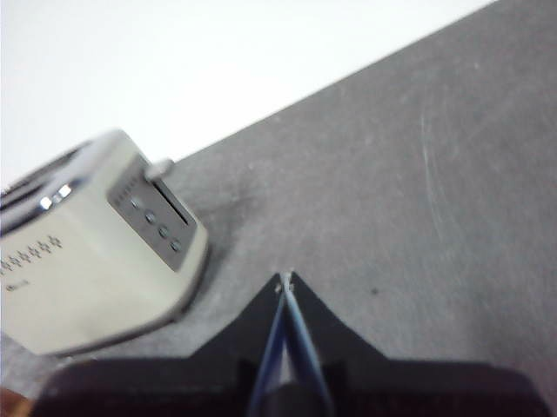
The button at x=177, y=247 lies roughly 31.9 cm from the fingertips.
Ignoring sideways offset, the toaster is ahead of the fingertips along the gripper's pointing direction by 21.5 cm.
Relative to the jaws, the side-to-side position of the toaster is 16.3 cm to the left.
